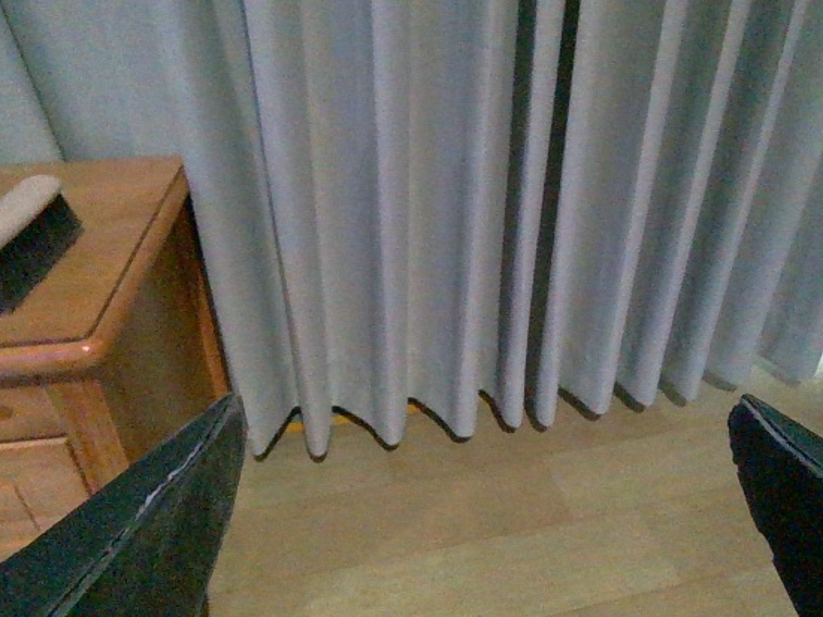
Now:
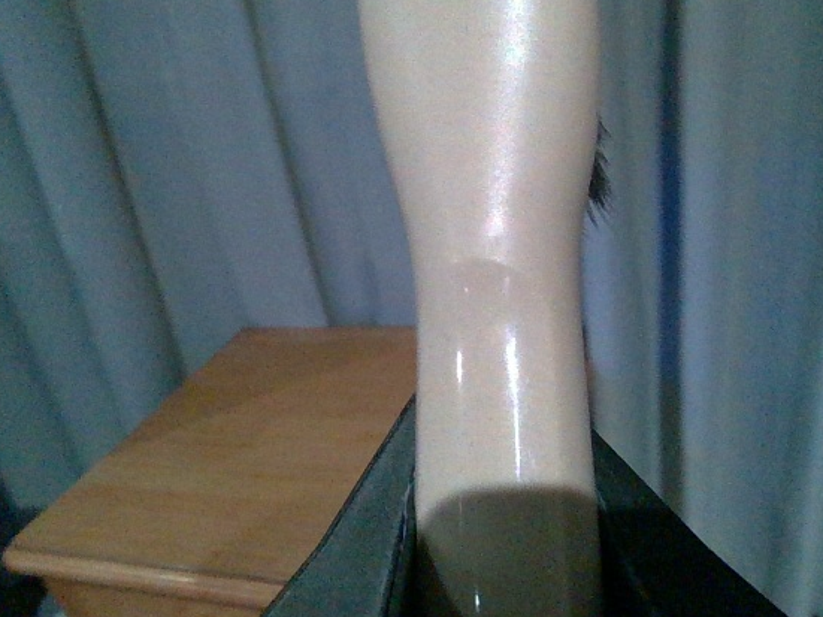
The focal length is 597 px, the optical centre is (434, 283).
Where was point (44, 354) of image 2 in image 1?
out of view
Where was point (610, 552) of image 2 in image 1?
on the gripper
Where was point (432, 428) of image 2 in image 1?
moved
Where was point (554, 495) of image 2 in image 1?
on the gripper
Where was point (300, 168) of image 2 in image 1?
out of view
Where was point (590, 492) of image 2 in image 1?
on the gripper
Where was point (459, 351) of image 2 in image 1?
moved
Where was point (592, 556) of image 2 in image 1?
on the gripper
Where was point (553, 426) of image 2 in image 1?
moved
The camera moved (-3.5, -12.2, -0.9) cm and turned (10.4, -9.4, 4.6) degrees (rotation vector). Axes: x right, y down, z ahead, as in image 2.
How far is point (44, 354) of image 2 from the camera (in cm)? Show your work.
Match in image 1: out of view, so can't triangulate
Depth by eye: about 82.1 cm
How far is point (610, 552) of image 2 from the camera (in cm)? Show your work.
Match in image 1: it moves with the camera, so can't triangulate
Depth by eye: about 7.0 cm
